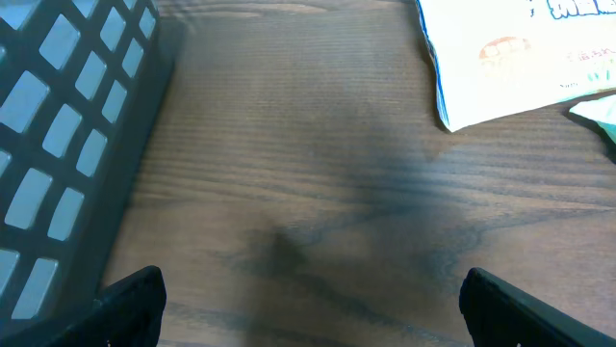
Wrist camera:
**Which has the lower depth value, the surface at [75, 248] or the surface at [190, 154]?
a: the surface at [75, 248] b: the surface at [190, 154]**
a

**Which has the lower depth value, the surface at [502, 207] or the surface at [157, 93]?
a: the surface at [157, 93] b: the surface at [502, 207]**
b

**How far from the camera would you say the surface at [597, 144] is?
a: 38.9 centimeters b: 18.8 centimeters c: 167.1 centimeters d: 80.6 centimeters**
b

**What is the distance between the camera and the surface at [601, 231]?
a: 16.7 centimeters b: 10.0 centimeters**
a

